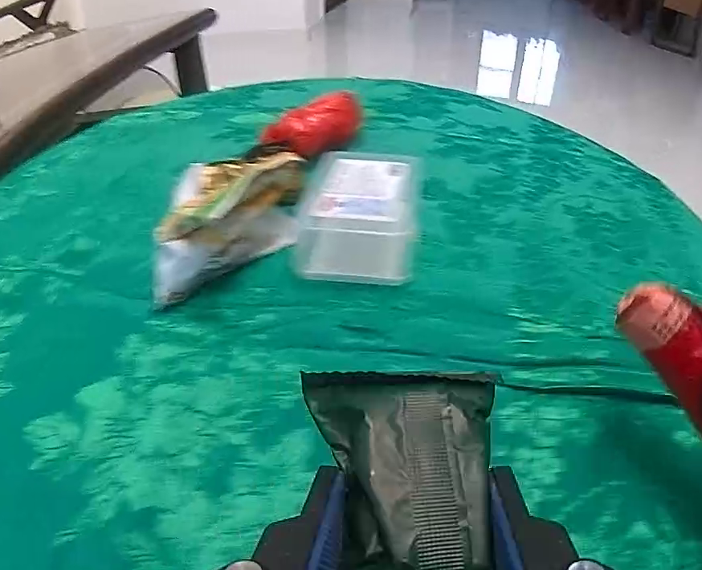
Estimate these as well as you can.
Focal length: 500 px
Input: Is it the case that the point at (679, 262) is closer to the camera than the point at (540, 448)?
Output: No
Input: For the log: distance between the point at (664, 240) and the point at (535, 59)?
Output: About 236.4 cm
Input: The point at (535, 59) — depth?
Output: About 222.4 cm
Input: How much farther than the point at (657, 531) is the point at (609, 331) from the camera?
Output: About 7.4 cm
